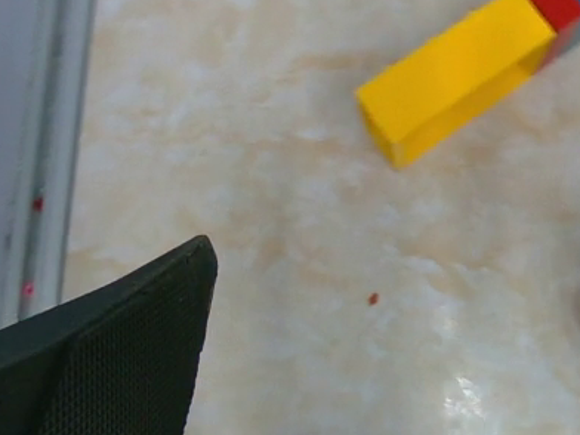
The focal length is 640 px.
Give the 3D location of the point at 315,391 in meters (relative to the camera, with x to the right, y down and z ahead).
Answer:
(0.015, 0.091, 0.348)

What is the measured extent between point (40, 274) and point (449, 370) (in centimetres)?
23.2

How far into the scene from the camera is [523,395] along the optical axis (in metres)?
0.33

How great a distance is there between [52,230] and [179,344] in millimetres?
284

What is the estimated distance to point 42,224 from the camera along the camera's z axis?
39.5 cm

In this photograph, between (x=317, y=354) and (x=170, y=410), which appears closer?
(x=170, y=410)

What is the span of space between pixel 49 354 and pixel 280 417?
10.90 inches

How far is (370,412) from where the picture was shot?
341 millimetres

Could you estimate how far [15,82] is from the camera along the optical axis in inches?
16.20

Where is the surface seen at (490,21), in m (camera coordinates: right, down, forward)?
(0.096, -0.094, 0.290)

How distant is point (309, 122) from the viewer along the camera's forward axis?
0.37 meters

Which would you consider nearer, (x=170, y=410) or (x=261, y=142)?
(x=170, y=410)

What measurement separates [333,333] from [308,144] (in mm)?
105

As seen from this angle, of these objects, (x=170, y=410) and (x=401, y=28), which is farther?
(x=401, y=28)

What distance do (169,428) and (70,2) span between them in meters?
0.35

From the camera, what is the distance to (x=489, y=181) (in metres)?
0.34

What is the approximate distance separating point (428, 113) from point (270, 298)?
0.445ft

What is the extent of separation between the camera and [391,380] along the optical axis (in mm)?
341

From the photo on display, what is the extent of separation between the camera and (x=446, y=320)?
339 millimetres

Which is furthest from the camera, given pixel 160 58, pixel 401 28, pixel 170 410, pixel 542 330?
pixel 160 58

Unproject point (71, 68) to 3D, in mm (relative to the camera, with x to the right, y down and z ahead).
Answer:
(-127, -89, 403)

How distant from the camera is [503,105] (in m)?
0.35

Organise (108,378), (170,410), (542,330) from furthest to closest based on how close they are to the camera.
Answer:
(542,330)
(170,410)
(108,378)
